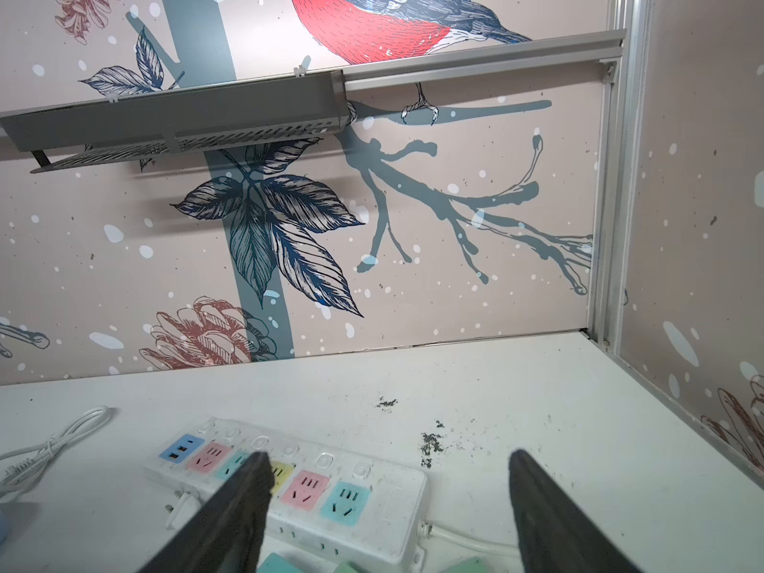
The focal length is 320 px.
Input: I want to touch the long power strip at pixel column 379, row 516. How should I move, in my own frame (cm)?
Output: Left by 0.6cm, down by 19.2cm, forward by 9.2cm
